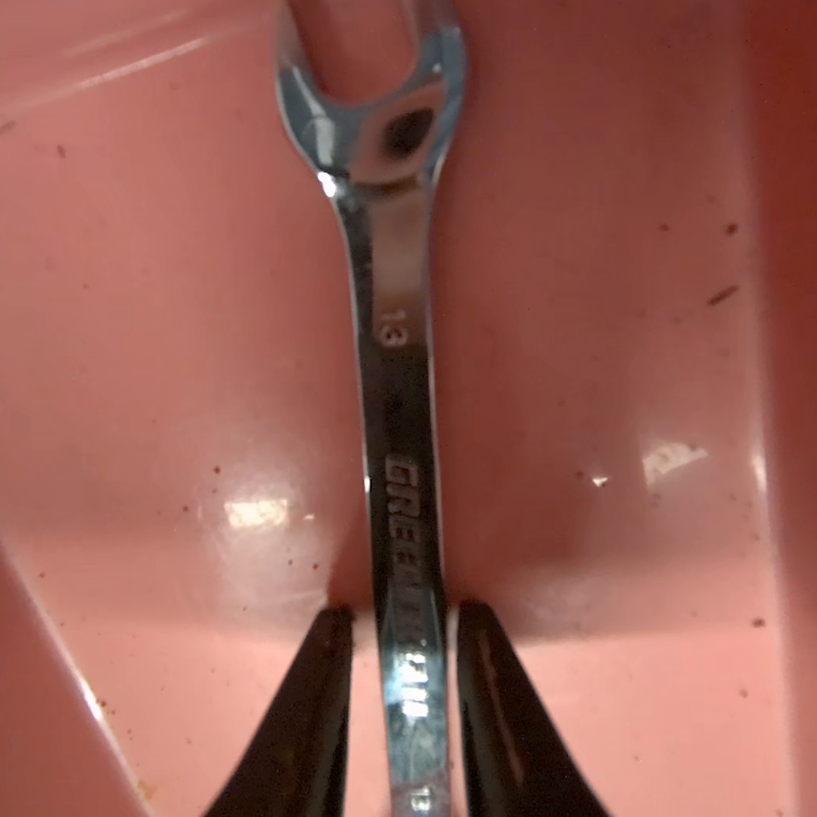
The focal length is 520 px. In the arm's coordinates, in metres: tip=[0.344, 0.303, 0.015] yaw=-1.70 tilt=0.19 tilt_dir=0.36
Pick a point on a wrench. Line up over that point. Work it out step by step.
Wrench: pixel (371, 147)
Where the gripper would land: (399, 640)
Offset right in the image ≈ -0.005 m
Offset up in the image ≈ 0.079 m
Image right, in the arm's axes = (cos(yaw), sin(yaw)) = (cos(-1.70), sin(-1.70)) = (-0.129, -0.992)
Image up, in the arm's axes = (-sin(yaw), cos(yaw)) = (0.992, -0.129)
Move = offset right · image right + offset up · image up = -0.005 · (-0.129, -0.992) + 0.079 · (0.992, -0.129) = (0.079, -0.005) m
Target = tip + move = (0.344, 0.303) + (0.079, -0.005) = (0.423, 0.298) m
Length of the move = √(0.079² + (-0.005)²) = 0.079 m
Lined up to begin with (within 0.02 m)? 0.079 ≥ 0.02, so no
